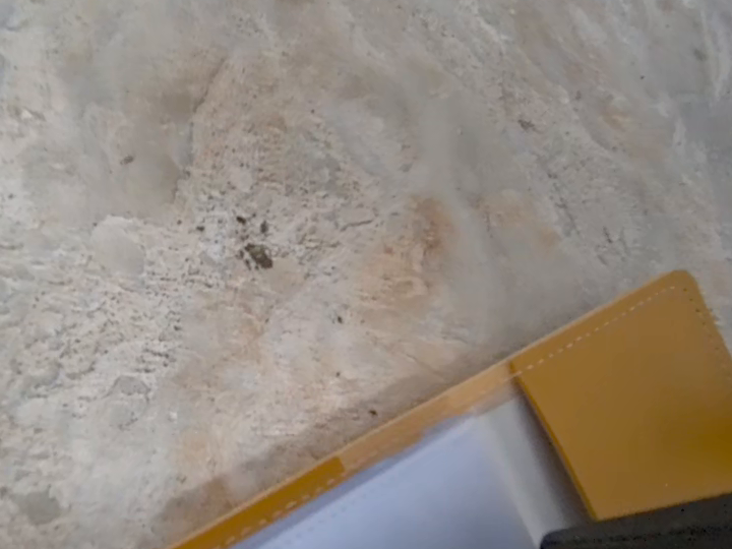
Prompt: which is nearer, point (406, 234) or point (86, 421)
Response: Point (86, 421)

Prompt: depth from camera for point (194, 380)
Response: ~114 millimetres

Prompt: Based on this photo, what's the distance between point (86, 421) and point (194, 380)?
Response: ~20 millimetres

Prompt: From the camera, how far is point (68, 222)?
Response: ~110 millimetres

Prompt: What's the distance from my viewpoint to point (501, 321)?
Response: ~163 millimetres

